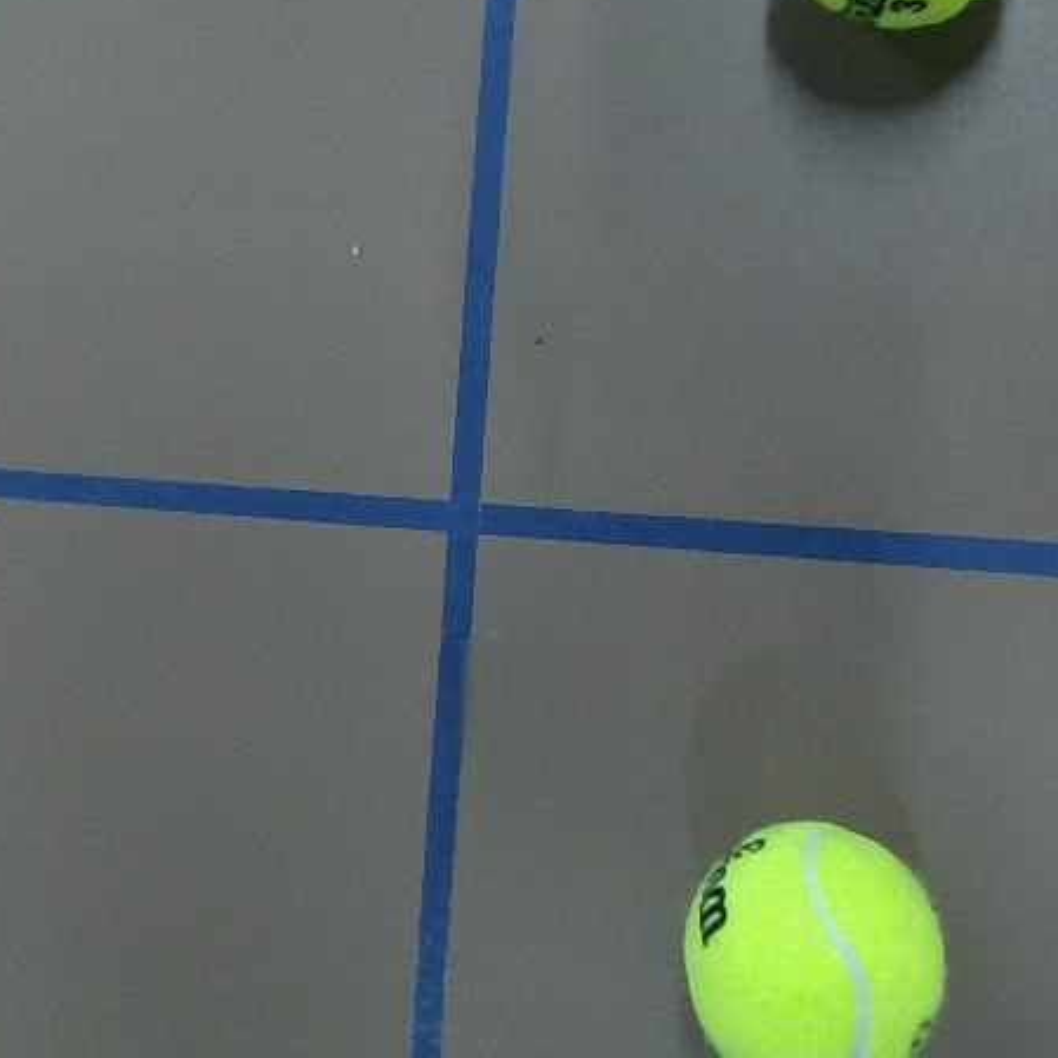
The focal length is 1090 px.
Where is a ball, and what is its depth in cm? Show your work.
Location: (814, 934)
Edge pixels: (684, 940), (941, 940)
Apparent size = 941 - 684 = 257 px
Real size ≈ 6.7 cm
Distance from the camera = focal length × real size / apparent size = 1090 × 6.7 / 257 = 28.4 cm
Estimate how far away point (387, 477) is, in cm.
35.1
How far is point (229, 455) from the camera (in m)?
0.360
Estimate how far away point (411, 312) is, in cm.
35.0
